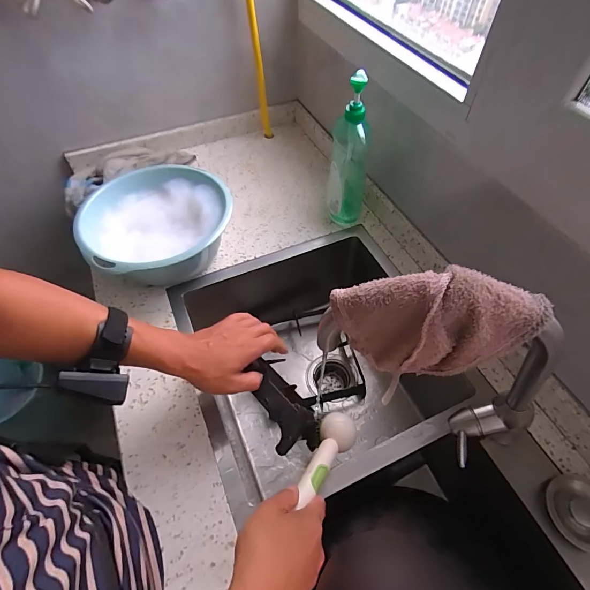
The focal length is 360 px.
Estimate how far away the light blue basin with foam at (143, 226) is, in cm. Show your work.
Endpoints: (73, 222), (229, 222)
True size ≈ 29.9 cm
Apparent size = 229 − 73 = 156 px
Distance = focal length × true size / apparent size = 360 × 29.9 / 156 = 69.0 cm
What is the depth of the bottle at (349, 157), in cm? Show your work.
Endpoints: (359, 69), (341, 225)
True size ≈ 30.5 cm
Apparent size = √((359 − 341)² + (225 − 69)²) = 157 px
Distance = focal length × true size / apparent size = 360 × 30.5 / 157 = 69.9 cm
